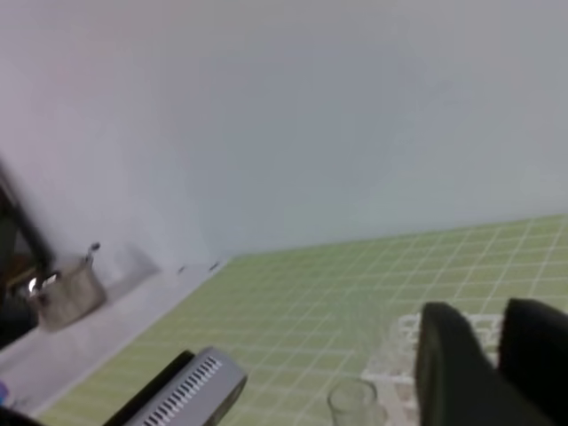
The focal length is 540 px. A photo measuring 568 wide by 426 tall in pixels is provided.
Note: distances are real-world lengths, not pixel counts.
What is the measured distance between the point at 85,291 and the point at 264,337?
819 millimetres

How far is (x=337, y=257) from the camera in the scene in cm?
101.2

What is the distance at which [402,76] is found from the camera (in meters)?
0.833

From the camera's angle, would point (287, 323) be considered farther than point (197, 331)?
No

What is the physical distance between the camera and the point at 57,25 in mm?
1279

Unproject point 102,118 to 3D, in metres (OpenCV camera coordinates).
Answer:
(-0.429, -0.275, 1.355)

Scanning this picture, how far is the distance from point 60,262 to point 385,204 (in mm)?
984

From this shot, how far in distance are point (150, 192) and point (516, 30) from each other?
0.947 m

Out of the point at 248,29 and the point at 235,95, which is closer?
the point at 248,29

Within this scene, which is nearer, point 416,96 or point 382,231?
point 416,96

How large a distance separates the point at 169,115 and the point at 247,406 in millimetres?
732

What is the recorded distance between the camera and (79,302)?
1464mm

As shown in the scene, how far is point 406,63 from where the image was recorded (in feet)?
2.685

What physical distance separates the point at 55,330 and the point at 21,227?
2.021 feet

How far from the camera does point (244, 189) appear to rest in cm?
117.7

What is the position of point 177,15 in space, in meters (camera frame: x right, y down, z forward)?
(-0.186, -0.409, 1.045)

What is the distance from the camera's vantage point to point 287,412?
0.629 meters

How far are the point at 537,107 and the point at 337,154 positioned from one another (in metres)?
0.342

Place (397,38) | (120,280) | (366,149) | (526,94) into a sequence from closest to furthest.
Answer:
(526,94), (397,38), (366,149), (120,280)

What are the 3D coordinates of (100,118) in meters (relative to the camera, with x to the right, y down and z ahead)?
(-0.435, -0.276, 1.361)

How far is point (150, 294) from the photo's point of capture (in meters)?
1.382

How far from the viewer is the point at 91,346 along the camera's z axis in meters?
1.208

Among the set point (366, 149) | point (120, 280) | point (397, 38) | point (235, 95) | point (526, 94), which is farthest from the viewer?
point (120, 280)
